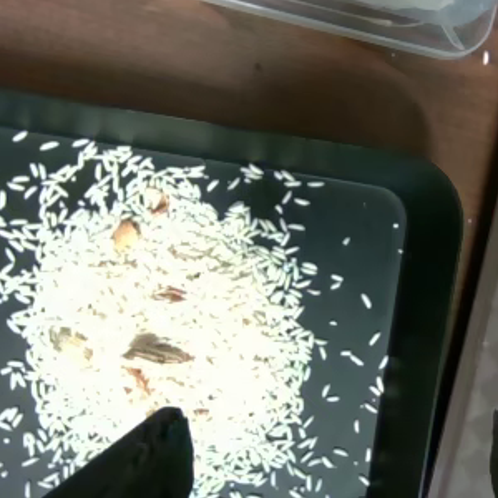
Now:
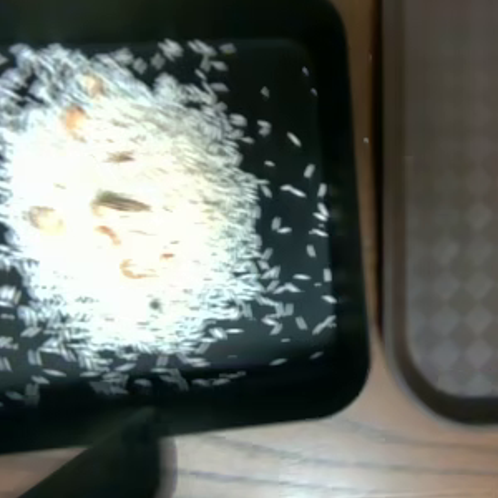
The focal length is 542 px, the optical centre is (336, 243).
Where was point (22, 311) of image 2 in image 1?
[28, 439]
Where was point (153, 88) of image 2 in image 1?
[224, 217]
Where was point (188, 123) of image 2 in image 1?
[254, 264]
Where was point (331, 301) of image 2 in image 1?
[365, 483]
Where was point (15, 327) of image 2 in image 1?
[18, 455]
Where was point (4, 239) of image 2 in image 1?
[23, 357]
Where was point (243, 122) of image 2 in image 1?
[314, 271]
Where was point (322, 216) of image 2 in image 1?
[377, 391]
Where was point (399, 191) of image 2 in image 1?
[466, 379]
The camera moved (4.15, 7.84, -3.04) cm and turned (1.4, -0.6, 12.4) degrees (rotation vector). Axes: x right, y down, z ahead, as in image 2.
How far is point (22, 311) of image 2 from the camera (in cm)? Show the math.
Same point in image 1: (28, 439)
Lens distortion: small
Corrected for the turn = (28, 439) rotated by (-1.4, 0.6, -12.4) degrees = (83, 514)
Disparity in y = 514 - 311 = 203 px
Pixels from centre = 514 - 243 = 271 px
Depth = (focal length × move down - pixels from centre × move ahead) / disparity = (542 × 7.84 - 271 × (-3.04)) / 203 = (4249.28 - (-823.84)) / 203 = 5073.12 / 203 = 25.0 cm
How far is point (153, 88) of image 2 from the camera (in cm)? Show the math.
Same point in image 1: (224, 217)
Lens distortion: small
Corrected for the turn = (224, 217) rotated by (-1.4, 0.6, -12.4) degrees = (228, 254)
Disparity in y = 254 - 88 = 166 px
Pixels from centre = 254 - 243 = 11 px
Depth = (focal length × move down - pixels from centre × move ahead) / disparity = (542 × 7.84 - 11 × (-3.04)) / 166 = (4249.28 - (-33.44)) / 166 = 4282.72 / 166 = 25.8 cm
